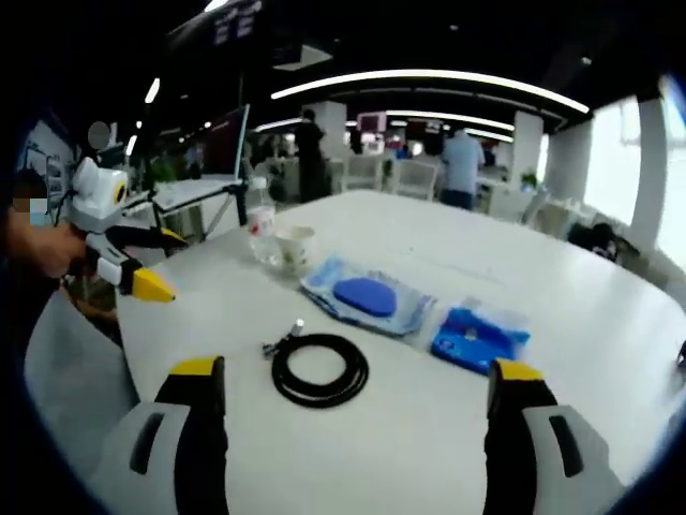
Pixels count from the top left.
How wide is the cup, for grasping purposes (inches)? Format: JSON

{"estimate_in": 2.3}

